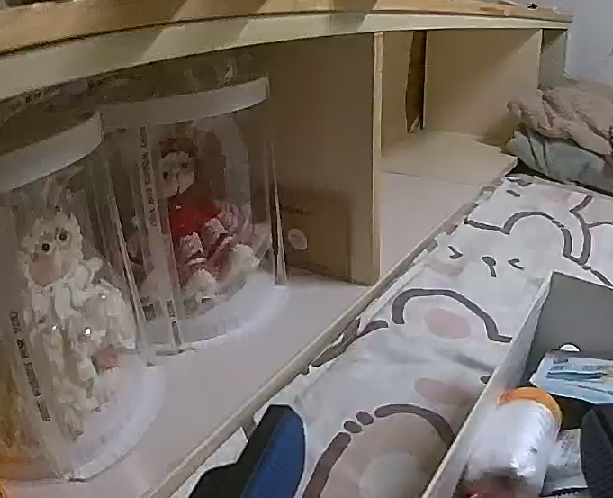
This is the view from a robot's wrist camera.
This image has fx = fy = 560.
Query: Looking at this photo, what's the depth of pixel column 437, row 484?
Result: Approximately 21.8cm.
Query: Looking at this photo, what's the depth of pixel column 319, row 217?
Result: Approximately 54.9cm.
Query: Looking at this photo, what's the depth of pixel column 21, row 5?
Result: Approximately 20.6cm.
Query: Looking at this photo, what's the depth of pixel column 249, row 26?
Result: Approximately 32.1cm.
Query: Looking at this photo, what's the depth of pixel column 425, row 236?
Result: Approximately 66.1cm.
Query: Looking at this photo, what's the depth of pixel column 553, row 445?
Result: Approximately 29.1cm.
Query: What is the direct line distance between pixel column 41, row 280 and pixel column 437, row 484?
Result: Approximately 27.8cm.
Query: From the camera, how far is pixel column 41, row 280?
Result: Approximately 34.3cm.
